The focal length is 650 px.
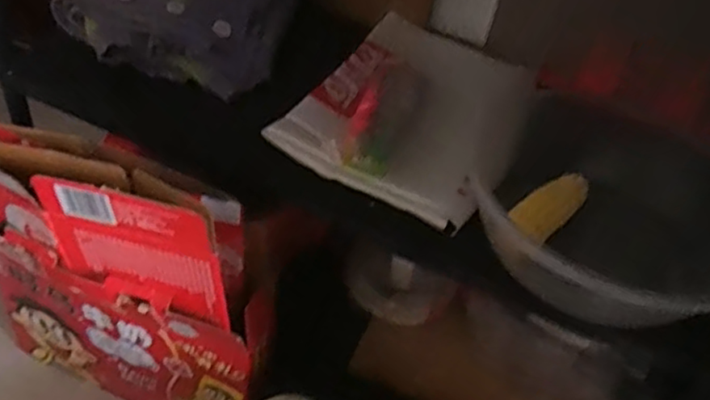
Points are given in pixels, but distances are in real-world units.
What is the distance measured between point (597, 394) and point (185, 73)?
2.107 feet

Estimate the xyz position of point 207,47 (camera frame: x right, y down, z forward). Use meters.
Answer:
(-0.187, -0.194, 0.822)

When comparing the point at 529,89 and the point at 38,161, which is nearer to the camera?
the point at 38,161

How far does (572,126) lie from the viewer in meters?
0.75

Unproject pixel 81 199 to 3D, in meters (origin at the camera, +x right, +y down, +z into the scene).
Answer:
(-0.278, -0.001, 0.659)

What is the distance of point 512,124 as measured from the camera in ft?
2.54

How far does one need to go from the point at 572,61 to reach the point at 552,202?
0.28 metres

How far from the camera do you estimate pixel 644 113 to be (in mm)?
879

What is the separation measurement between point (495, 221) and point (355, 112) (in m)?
0.22

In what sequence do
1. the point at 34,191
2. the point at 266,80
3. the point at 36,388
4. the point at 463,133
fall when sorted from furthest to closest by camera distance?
the point at 36,388 > the point at 266,80 > the point at 463,133 > the point at 34,191

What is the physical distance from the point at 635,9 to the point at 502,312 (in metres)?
0.42

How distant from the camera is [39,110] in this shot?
0.84 metres

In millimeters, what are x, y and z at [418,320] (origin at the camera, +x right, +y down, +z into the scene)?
(97, 183, 989)

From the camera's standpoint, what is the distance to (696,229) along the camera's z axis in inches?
25.42

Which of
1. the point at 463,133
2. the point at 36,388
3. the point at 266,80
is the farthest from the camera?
the point at 36,388

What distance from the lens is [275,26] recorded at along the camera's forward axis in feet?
2.89

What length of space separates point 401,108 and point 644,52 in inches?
13.29

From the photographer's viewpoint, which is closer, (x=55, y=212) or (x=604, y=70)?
(x=55, y=212)

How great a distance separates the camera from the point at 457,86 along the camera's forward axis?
82.6 cm

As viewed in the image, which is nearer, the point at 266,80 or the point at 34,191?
the point at 34,191

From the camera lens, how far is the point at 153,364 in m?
0.86

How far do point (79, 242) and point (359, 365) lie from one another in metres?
0.47

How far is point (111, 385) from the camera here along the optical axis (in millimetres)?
935
